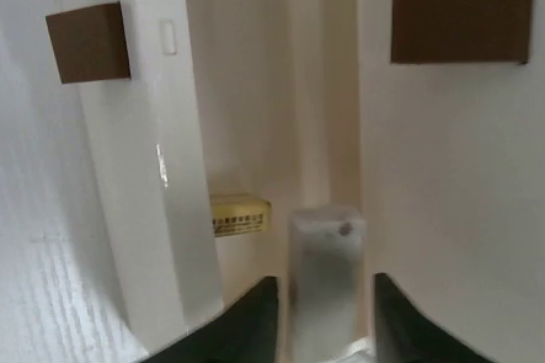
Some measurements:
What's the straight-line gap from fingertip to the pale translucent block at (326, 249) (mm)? 14
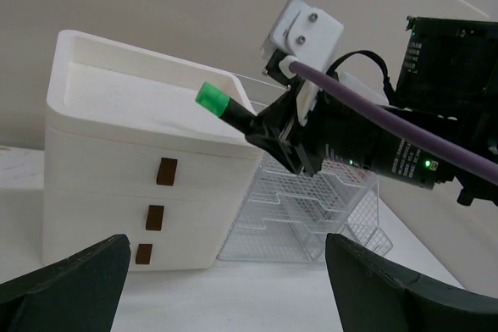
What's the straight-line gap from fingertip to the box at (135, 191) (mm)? 300
